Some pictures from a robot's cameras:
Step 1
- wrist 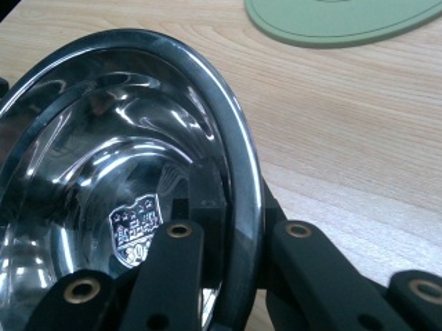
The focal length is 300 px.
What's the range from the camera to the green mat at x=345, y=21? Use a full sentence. Looking through the camera, the green mat at x=345, y=21 is about 206 mm away.
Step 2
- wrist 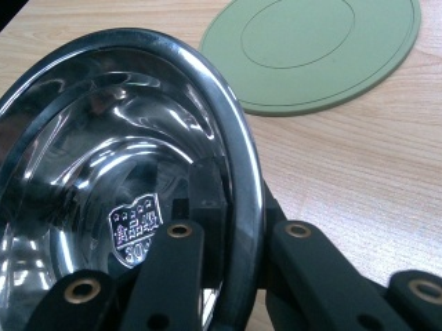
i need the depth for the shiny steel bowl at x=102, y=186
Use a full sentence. The shiny steel bowl at x=102, y=186 is at a depth of 176 mm.
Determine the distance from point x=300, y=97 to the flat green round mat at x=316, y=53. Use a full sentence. The Euclidean distance from point x=300, y=97 to the flat green round mat at x=316, y=53 measures 40 mm.
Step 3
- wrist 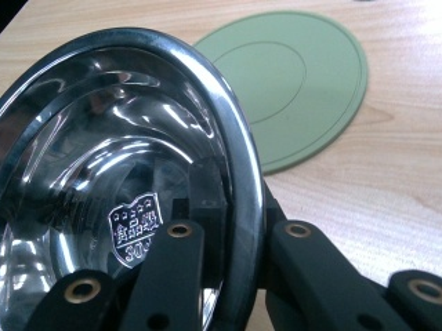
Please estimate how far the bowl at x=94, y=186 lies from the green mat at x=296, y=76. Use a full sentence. The segment joining the bowl at x=94, y=186 and the green mat at x=296, y=76 has a length of 157 mm.
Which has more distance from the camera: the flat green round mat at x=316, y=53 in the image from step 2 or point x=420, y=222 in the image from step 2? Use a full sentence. When point x=420, y=222 in the image from step 2 and the flat green round mat at x=316, y=53 in the image from step 2 are compared by camera distance, the farther is the flat green round mat at x=316, y=53 in the image from step 2.
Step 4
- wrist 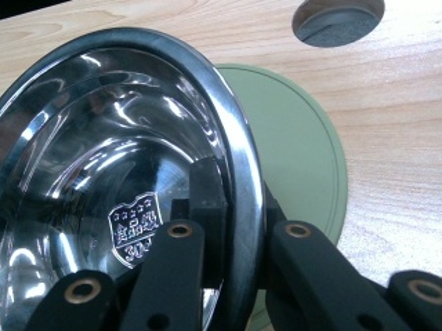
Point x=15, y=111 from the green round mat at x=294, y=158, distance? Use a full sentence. Taking depth into account, point x=15, y=111 and the green round mat at x=294, y=158 are 152 mm apart.
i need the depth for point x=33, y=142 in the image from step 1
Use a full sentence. The camera sees point x=33, y=142 in the image from step 1 at a depth of 169 mm.
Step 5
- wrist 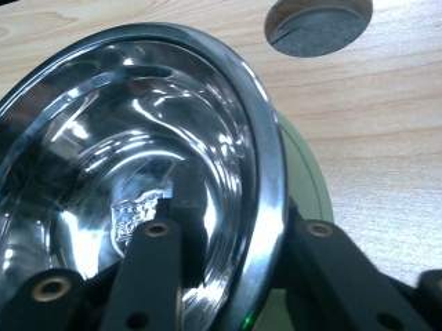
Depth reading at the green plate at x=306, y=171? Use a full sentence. The camera is separated from the green plate at x=306, y=171 by 121 mm.
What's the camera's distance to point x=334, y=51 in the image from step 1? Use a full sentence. From the look of it, point x=334, y=51 in the image from step 1 is 202 mm from the camera.
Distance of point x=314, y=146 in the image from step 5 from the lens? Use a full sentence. Looking through the camera, point x=314, y=146 in the image from step 5 is about 127 mm away.
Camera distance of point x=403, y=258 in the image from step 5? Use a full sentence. Measured from the camera, point x=403, y=258 in the image from step 5 is 104 mm away.
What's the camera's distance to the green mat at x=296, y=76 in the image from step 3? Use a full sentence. The camera sees the green mat at x=296, y=76 in the image from step 3 at a depth of 220 mm.
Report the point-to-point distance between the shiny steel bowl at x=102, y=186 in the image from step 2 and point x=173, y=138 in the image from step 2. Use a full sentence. The vector from the shiny steel bowl at x=102, y=186 in the image from step 2 to point x=173, y=138 in the image from step 2 has a length of 55 mm.
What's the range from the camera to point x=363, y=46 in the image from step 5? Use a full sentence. The distance between the lens and point x=363, y=46 in the image from step 5 is 138 mm.
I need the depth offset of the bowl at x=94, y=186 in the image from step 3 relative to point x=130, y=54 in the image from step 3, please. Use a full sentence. The front-to-back separation from point x=130, y=54 in the image from step 3 back to the bowl at x=94, y=186 in the image from step 3 is 48 mm.
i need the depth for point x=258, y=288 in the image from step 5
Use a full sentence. Along the camera's viewing axis, point x=258, y=288 in the image from step 5 is 66 mm out.
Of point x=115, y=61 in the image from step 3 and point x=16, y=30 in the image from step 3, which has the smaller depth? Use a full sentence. Of point x=115, y=61 in the image from step 3 and point x=16, y=30 in the image from step 3, the shallower in depth is point x=115, y=61 in the image from step 3.
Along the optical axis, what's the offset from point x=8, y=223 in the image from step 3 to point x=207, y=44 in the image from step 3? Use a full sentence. From the viewpoint, point x=207, y=44 in the image from step 3 is farther than point x=8, y=223 in the image from step 3 by approximately 107 mm.
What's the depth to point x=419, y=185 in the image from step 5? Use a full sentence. Point x=419, y=185 in the image from step 5 has a depth from the camera of 111 mm.
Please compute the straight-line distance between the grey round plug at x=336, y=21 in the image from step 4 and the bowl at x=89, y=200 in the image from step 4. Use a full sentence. The grey round plug at x=336, y=21 in the image from step 4 and the bowl at x=89, y=200 in the image from step 4 are 192 mm apart.
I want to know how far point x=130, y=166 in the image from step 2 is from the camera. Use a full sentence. Point x=130, y=166 in the image from step 2 is at a depth of 174 mm.
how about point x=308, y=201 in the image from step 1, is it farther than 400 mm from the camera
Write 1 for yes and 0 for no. 0
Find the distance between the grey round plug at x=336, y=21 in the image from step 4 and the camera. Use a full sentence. In camera coordinates, the grey round plug at x=336, y=21 in the image from step 4 has a depth of 198 mm.
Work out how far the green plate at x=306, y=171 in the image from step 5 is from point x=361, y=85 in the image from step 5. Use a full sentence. Point x=361, y=85 in the image from step 5 lies at a distance from the green plate at x=306, y=171 in the image from step 5 of about 45 mm.
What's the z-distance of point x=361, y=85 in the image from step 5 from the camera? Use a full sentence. The camera sees point x=361, y=85 in the image from step 5 at a depth of 131 mm.
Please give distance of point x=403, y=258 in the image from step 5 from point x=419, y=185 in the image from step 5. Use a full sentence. The straight-line distance between point x=403, y=258 in the image from step 5 and point x=419, y=185 in the image from step 5 is 26 mm.
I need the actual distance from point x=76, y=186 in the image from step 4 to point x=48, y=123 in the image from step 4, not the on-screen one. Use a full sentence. As the crow flies, point x=76, y=186 in the image from step 4 to point x=48, y=123 in the image from step 4 is 41 mm.
